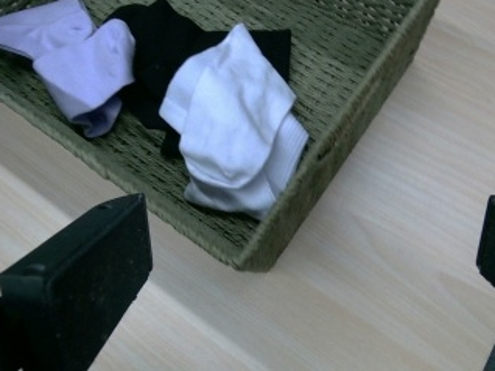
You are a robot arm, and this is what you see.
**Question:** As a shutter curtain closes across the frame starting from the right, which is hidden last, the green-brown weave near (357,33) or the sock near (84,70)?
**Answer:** the sock

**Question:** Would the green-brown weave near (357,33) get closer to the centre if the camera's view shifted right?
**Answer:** yes

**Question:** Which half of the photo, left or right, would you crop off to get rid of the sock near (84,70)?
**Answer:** left

